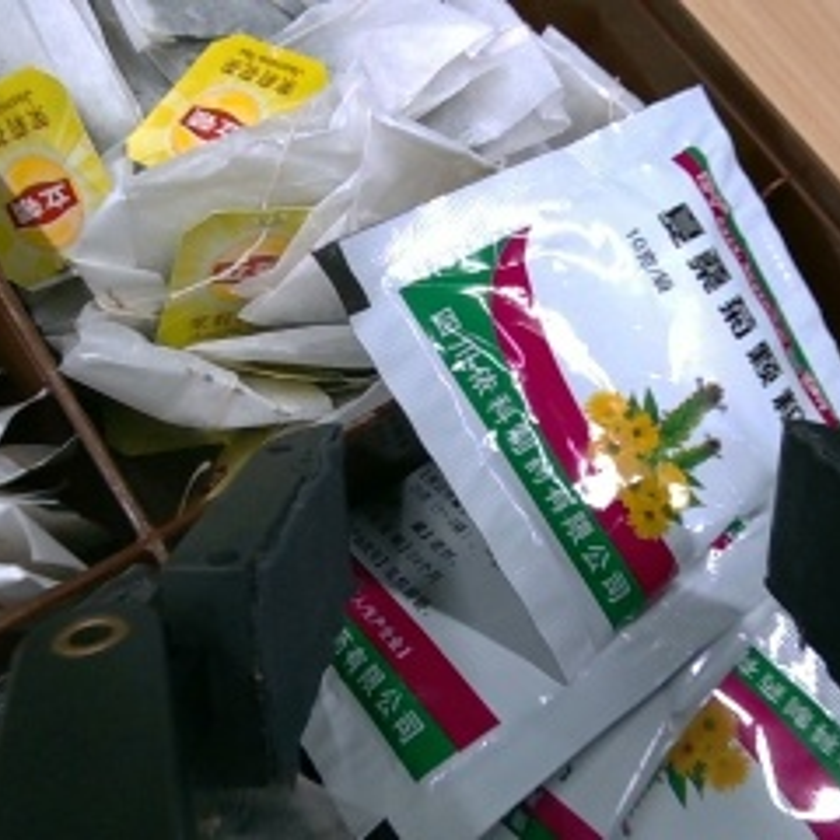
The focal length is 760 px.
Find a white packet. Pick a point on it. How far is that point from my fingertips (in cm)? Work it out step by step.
Where the fingertips would meet: pixel (555, 464), depth ≈ 11.2 cm
White packet: pixel (603, 358), depth ≈ 11.8 cm
Ahead = object depth - fingertip depth = 11.8 - 11.2 = 0.6 cm
Right of the fingertips ≈ 0.8 cm
Down from the fingertips ≈ -1.6 cm
Straight-line distance = √(ahead² + right² + down²) = √(0.6² + 0.8² + (-1.6)²) = 1.9 cm
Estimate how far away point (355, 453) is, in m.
0.116
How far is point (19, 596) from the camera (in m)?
0.089
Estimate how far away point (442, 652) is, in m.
0.110
